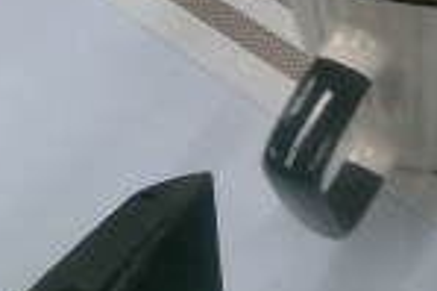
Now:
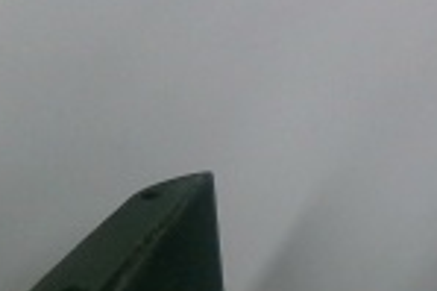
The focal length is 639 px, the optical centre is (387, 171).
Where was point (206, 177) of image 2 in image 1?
on the gripper
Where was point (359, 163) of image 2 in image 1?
out of view
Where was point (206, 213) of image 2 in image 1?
on the gripper
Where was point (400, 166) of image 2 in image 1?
out of view
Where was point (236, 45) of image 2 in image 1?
out of view
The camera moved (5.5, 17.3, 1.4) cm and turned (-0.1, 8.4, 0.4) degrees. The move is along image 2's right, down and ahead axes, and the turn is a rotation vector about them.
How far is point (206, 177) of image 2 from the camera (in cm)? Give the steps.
Match in image 1: it moves with the camera, so can't triangulate
Depth by eye: about 8.9 cm
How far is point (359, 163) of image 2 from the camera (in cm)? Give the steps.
Match in image 1: out of view, so can't triangulate
Depth by eye: about 13.9 cm
